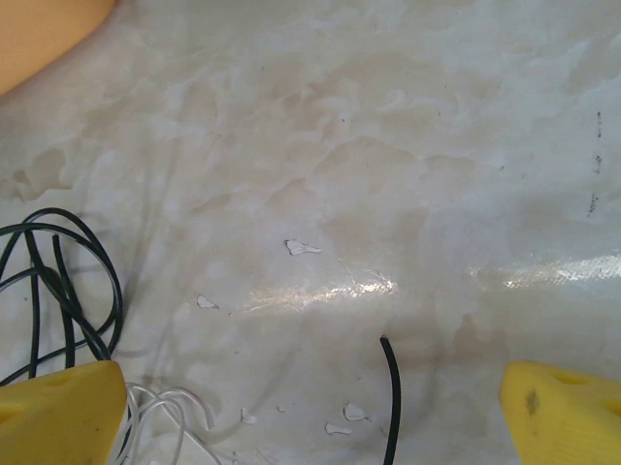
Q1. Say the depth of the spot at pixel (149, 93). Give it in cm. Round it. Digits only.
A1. 20

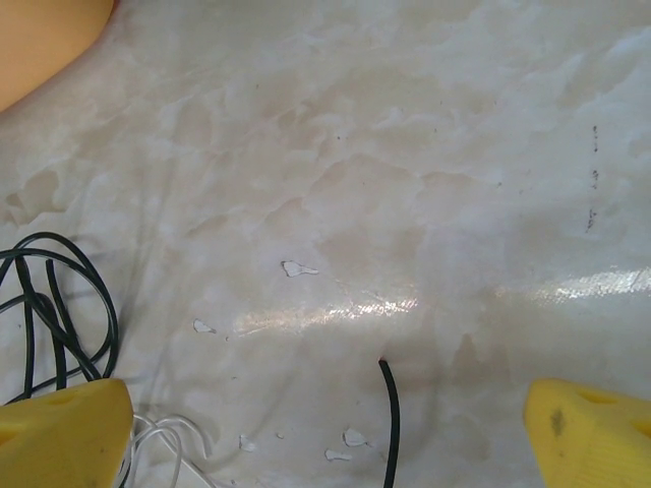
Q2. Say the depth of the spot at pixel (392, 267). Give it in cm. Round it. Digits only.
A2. 16

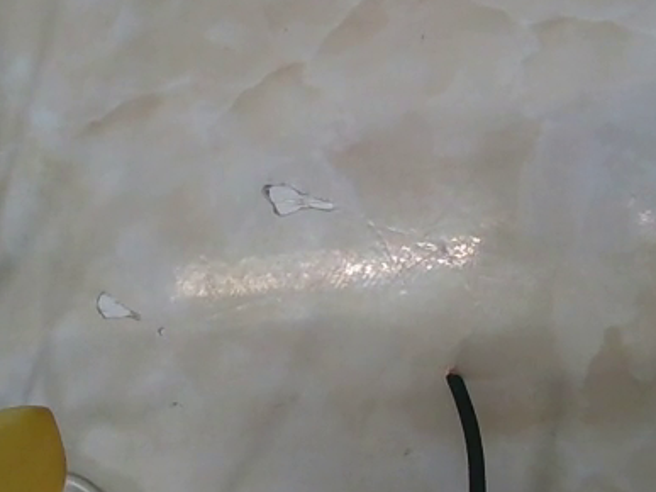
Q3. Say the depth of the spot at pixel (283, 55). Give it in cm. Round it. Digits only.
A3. 15

